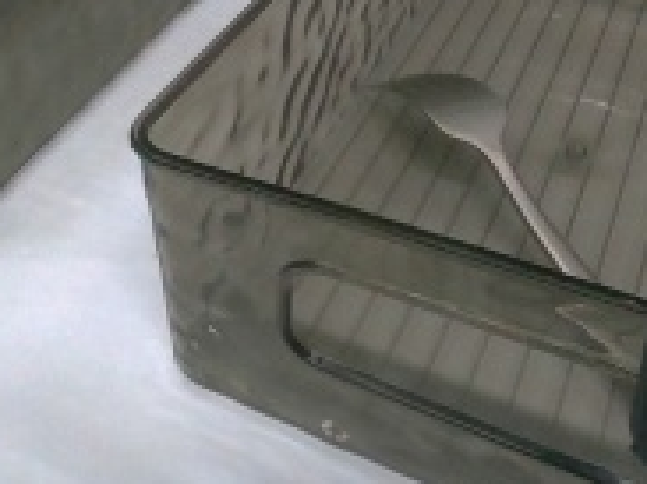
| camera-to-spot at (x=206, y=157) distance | 7 inches. |
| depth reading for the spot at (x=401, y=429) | 7 inches. |
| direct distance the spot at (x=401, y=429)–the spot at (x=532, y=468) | 1 inch. |
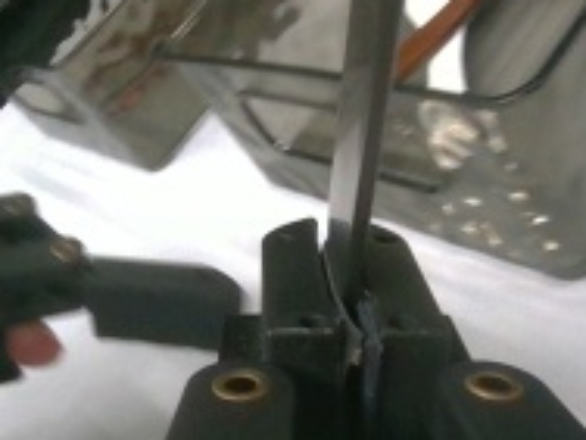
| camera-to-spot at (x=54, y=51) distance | 18 inches. |
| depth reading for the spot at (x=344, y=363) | 3 inches. |
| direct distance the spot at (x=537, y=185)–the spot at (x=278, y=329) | 5 inches. |
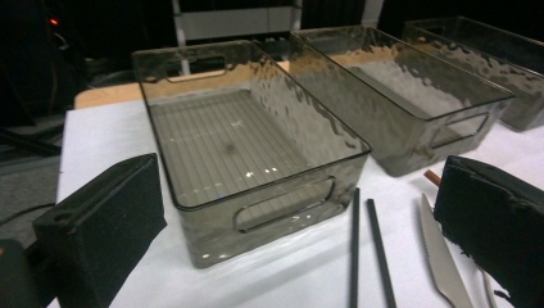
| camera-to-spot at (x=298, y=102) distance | 12 inches. |
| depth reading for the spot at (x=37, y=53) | 45 inches. |
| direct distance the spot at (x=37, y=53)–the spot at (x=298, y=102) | 54 inches. |
